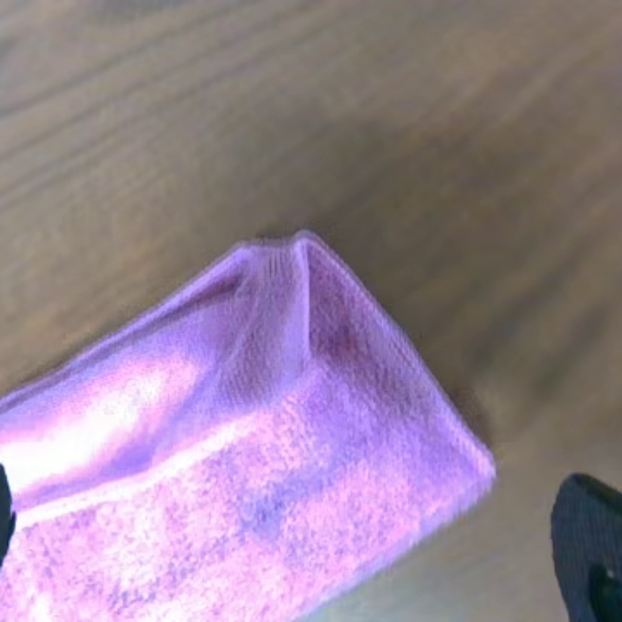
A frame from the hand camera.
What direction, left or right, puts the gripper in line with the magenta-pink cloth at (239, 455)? left
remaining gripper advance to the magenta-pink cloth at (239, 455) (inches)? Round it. 3
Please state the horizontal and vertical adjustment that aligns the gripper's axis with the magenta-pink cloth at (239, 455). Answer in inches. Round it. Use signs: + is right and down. (-1, 2)
